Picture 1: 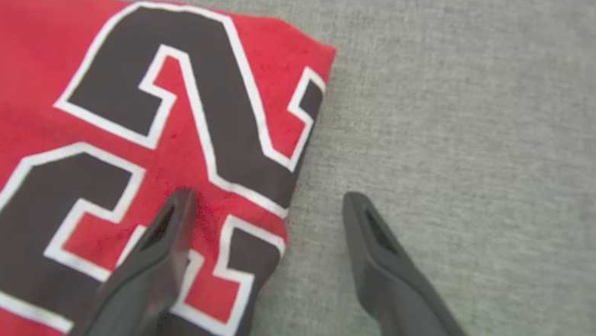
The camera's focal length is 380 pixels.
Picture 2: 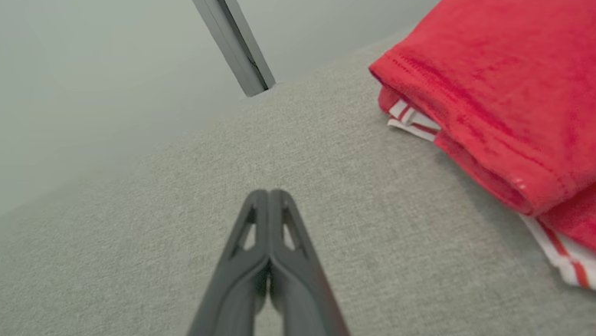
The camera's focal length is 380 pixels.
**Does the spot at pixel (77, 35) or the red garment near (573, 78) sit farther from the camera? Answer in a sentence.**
The farther one is the spot at pixel (77, 35).

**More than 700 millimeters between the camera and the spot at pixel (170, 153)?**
no

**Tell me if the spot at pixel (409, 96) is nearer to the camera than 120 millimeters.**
no

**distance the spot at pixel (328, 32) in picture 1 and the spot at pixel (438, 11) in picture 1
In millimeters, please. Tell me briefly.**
roughly 40 millimeters

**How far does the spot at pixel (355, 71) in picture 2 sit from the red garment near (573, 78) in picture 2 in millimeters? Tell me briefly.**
Around 210 millimeters, point to point.

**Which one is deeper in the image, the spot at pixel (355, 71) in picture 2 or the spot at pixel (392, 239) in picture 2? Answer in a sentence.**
The spot at pixel (355, 71) in picture 2 is the farther one.

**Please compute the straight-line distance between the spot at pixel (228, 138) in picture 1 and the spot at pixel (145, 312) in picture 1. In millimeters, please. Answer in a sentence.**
They're about 49 millimeters apart.

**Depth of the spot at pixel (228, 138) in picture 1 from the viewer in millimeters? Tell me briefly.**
Roughly 101 millimeters from the viewpoint.

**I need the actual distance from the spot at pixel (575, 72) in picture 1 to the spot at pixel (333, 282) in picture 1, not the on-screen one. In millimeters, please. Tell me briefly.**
Close to 105 millimeters.

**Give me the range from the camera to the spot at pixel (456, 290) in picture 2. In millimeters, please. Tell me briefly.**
157 millimeters, roughly.

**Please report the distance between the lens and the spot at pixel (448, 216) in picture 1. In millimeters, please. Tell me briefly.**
About 109 millimeters.

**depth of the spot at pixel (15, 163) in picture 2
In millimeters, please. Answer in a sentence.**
The spot at pixel (15, 163) in picture 2 sits about 761 millimeters away.

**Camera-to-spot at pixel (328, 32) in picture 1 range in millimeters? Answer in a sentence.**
The spot at pixel (328, 32) in picture 1 sits about 136 millimeters away.

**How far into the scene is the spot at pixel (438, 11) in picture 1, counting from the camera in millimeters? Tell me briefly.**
Somewhere near 139 millimeters.

